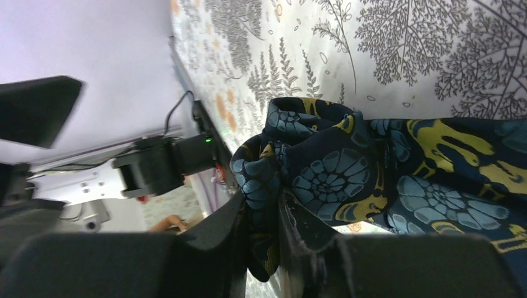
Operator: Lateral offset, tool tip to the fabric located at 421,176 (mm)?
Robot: Looks like 70mm right.
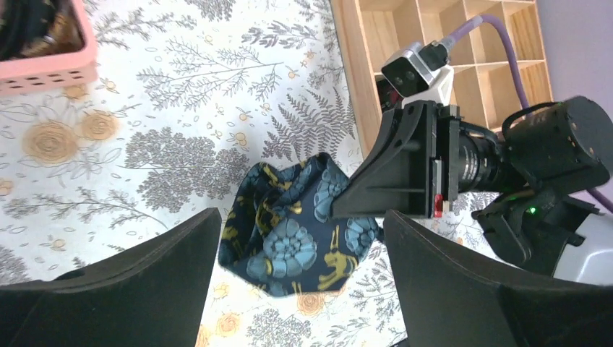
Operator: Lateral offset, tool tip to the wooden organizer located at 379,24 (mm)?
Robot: Looks like 110mm right.
